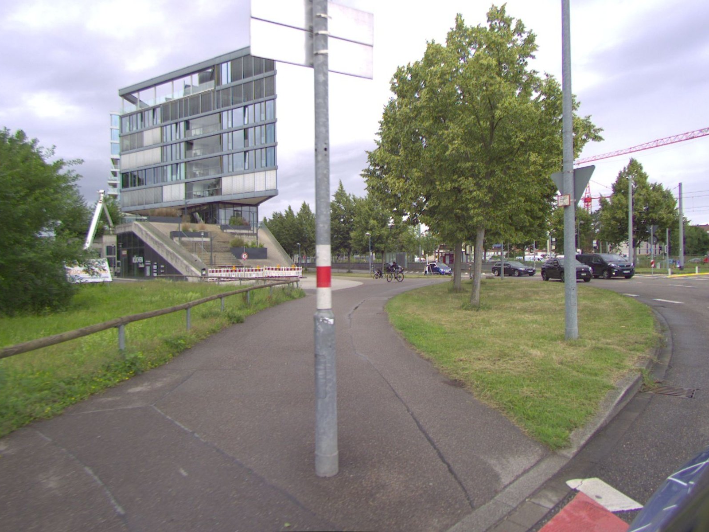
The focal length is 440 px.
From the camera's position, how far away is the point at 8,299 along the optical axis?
13.2m

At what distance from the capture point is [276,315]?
12339 mm

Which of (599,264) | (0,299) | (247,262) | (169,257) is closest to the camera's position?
(0,299)

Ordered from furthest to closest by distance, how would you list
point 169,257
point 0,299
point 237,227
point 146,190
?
1. point 146,190
2. point 237,227
3. point 169,257
4. point 0,299

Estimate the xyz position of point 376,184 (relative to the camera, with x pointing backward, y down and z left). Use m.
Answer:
(-20.70, -3.67, -1.02)

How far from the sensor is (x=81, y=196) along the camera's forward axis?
76.9 metres

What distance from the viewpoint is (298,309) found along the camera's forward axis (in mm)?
13945

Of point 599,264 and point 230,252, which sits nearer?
point 599,264

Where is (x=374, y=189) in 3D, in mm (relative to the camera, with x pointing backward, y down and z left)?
(-20704, -3434, -894)

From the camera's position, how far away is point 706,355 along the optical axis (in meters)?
7.07

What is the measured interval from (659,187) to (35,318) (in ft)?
237

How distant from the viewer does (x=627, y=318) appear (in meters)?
10.3

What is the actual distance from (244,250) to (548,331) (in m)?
39.5

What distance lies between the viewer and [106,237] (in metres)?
72.7

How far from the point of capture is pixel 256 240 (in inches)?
2133

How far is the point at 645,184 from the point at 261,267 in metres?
53.2

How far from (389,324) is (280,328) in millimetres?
2687

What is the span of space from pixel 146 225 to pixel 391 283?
32.7 metres

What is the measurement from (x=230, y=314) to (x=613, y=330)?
8.30 metres

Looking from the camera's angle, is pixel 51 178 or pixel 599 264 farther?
pixel 599 264

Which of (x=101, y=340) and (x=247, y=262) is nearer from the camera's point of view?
(x=101, y=340)

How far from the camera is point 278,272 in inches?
1636

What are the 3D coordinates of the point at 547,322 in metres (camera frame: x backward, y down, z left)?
(-10.28, 1.23, -4.36)
